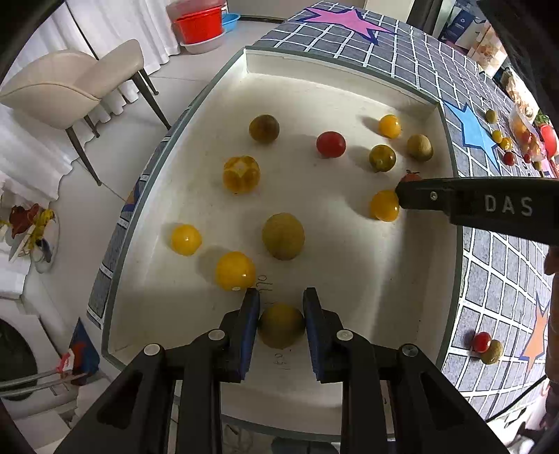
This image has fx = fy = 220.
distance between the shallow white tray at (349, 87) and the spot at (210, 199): 178 millimeters
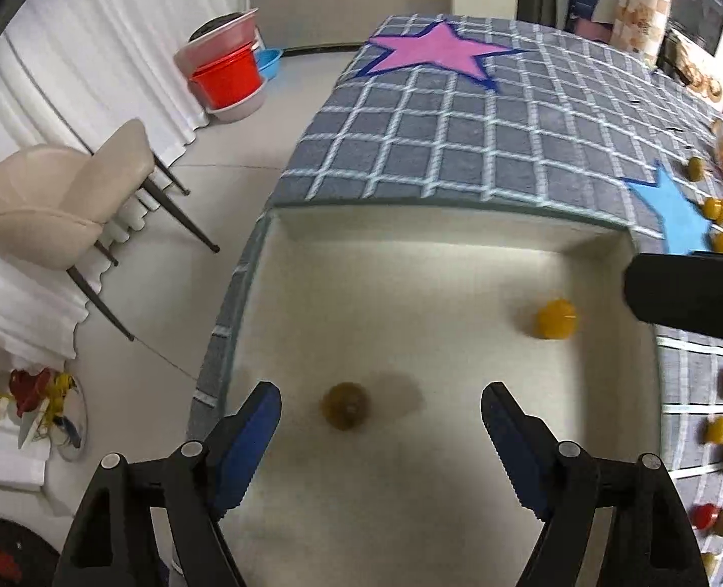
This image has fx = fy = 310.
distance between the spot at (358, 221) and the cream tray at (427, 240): 41 millimeters
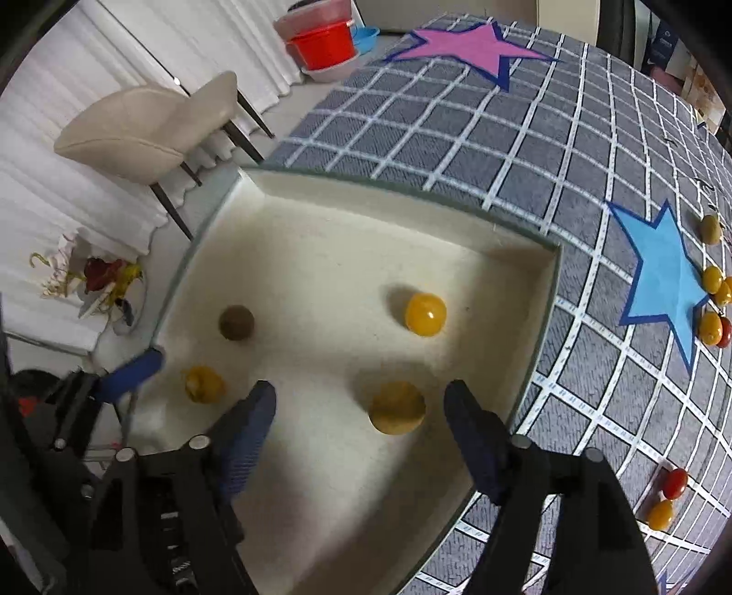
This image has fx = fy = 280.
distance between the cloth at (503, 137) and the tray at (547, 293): 141 millimeters
